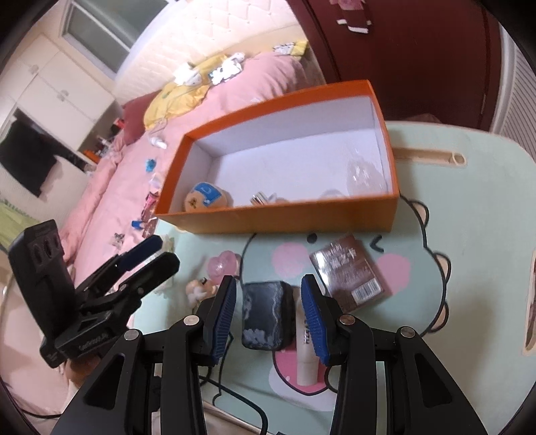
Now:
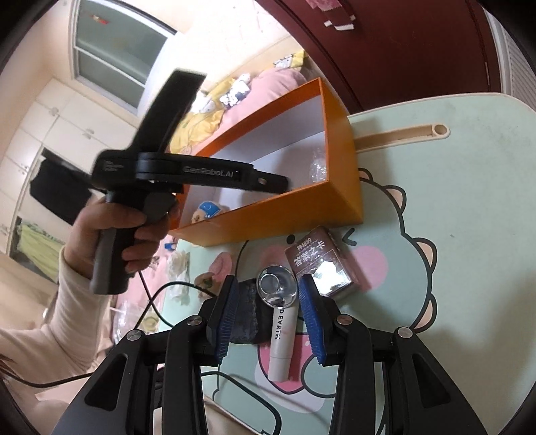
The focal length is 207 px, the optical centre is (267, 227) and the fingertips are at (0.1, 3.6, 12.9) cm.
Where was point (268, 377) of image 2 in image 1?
[289, 381]
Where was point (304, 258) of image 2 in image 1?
[333, 265]
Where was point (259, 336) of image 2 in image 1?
[283, 342]
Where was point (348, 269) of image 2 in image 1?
[378, 277]
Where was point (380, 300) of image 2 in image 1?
[400, 306]
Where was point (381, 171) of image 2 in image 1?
[406, 185]
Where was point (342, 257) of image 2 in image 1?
[372, 265]
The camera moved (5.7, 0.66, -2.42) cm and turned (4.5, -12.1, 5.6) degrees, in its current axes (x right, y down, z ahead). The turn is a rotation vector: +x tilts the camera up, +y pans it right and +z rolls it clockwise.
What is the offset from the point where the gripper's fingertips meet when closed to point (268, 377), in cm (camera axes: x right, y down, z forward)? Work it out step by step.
In image 1: (289, 381)
Lens distortion: too large to triangulate
Depth by eye: about 13.7 cm
Right of the camera: about 0.1 cm
Down from the camera: about 12.4 cm
Offset = (right, down, depth) - fingertips = (0.1, 12.4, 13.7) - (0.1, 3.6, 12.9) = (0.0, 8.8, 0.8) cm
Would closing now pinch that exact spot? no
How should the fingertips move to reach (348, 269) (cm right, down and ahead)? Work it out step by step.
In image 1: (378, 277)
Lens distortion: too large to triangulate
Depth by eye: about 13.3 cm
Right of the camera: about 5.6 cm
Down from the camera: about 2.9 cm
Offset = (right, down, depth) - fingertips = (5.6, 2.9, 13.3) - (0.1, 3.6, 12.9) = (5.5, -0.7, 0.4) cm
Would closing now pinch that exact spot? no
